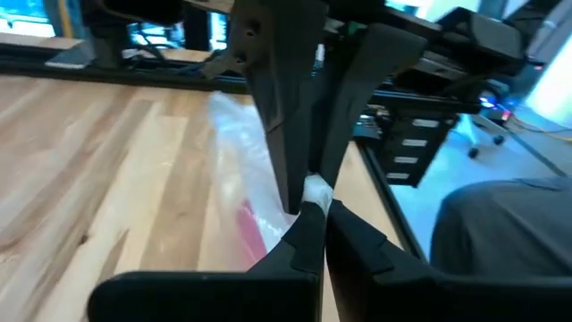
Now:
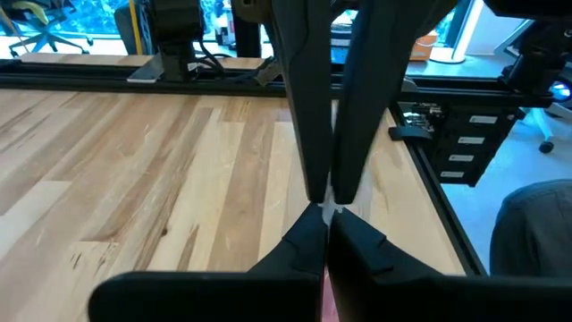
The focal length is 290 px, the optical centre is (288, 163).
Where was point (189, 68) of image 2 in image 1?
[125, 55]
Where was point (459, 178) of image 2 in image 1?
[404, 179]
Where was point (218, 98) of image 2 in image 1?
[159, 91]
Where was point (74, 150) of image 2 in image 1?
out of view
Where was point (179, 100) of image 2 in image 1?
[112, 90]
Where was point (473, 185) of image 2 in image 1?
[415, 186]
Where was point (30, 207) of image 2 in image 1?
out of view
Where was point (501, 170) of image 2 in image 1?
[438, 173]
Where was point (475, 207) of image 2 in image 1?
[417, 208]
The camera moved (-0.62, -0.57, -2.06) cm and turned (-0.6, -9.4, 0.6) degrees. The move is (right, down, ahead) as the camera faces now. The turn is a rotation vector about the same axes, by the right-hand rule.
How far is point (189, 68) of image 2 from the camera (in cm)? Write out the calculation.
Same point in image 1: (125, 55)
Lens distortion: small
Without the rotation = (125, 55) rotated by (0.6, 9.4, -0.6) degrees = (181, 61)
Shift in x = 181 - 189 = -8 px, too small to triangulate
Depth by eye ~ 49.9 cm
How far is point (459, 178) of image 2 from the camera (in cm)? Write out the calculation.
Same point in image 1: (404, 179)
Lens distortion: small
Without the rotation = (404, 179) rotated by (0.6, 9.4, -0.6) degrees = (464, 176)
Shift in x = 464 - 459 = 5 px, too small to triangulate
Depth by eye ~ 57.6 cm
